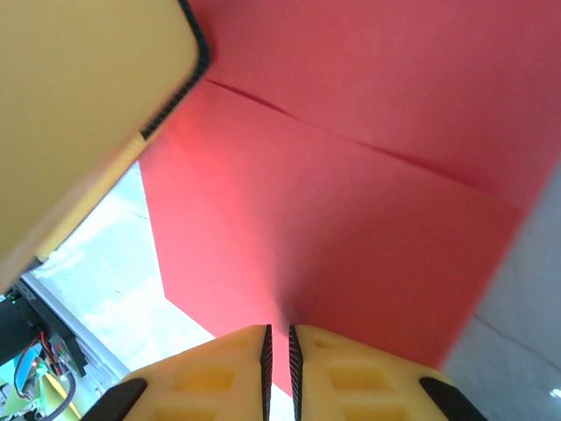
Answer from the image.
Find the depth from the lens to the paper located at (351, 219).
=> The depth is 6 centimetres.
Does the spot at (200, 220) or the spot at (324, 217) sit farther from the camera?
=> It would be the spot at (200, 220).
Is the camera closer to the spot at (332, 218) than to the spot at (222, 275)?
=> yes
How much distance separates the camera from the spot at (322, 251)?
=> Roughly 7 centimetres.
